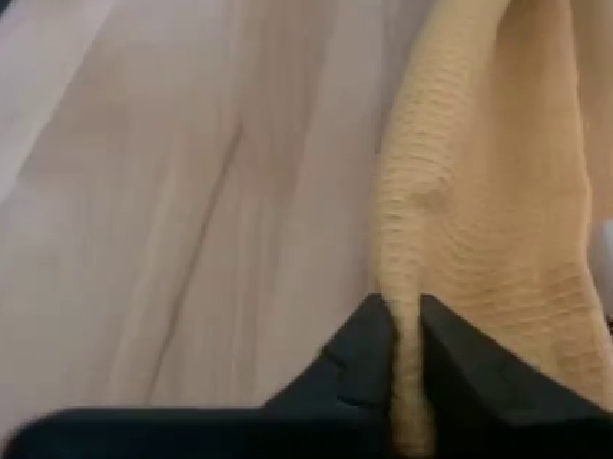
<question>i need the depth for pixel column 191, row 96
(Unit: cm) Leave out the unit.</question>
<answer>18</answer>
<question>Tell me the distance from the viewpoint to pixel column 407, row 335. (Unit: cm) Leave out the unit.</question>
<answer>9</answer>
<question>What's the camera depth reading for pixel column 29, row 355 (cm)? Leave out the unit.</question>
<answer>13</answer>
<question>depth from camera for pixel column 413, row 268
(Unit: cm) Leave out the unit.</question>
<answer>10</answer>
